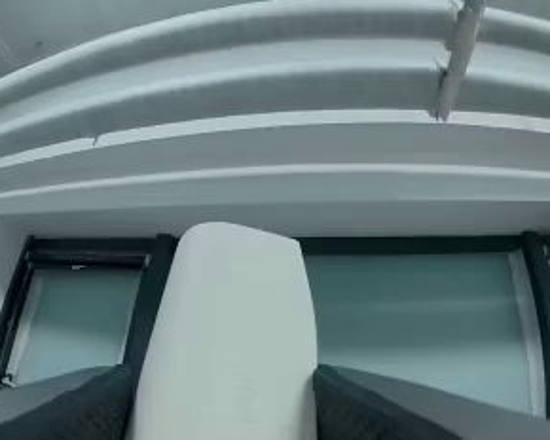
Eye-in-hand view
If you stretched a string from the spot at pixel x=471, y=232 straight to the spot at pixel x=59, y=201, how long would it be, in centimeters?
178.6 cm
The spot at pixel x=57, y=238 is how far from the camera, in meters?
1.305 m
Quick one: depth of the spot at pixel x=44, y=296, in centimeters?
119.8 cm
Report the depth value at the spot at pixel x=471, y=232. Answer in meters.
1.114 m
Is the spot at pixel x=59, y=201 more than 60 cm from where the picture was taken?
yes
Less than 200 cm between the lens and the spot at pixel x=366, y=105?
yes
